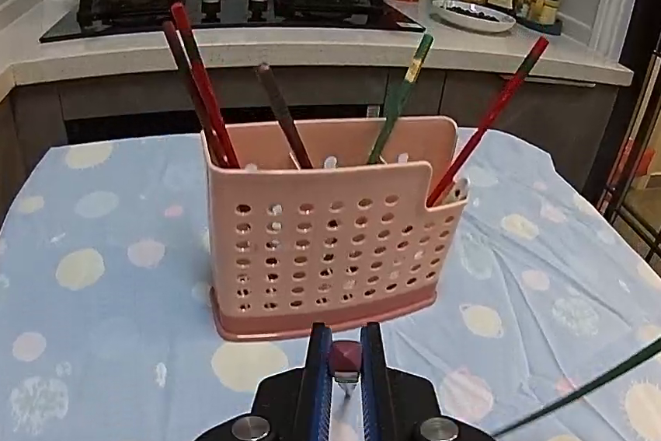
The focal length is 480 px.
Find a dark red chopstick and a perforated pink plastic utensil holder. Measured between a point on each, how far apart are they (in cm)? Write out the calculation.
Dark red chopstick: at (536, 51), depth ≈ 33.4 cm
Perforated pink plastic utensil holder: at (342, 244), depth ≈ 31.5 cm
Difference across the image ≈ 20.8 cm
Depth difference = 33.4 - 31.5 = 1.9 cm
Total distance = sqrt(difference across the image^2 + depth difference^2) = sqrt(20.8^2 + 1.9^2) = 20.9 cm
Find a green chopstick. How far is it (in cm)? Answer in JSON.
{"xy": [423, 48], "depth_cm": 33.3}
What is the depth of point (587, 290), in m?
0.429
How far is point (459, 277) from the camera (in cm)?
42.8
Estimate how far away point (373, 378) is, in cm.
9.4
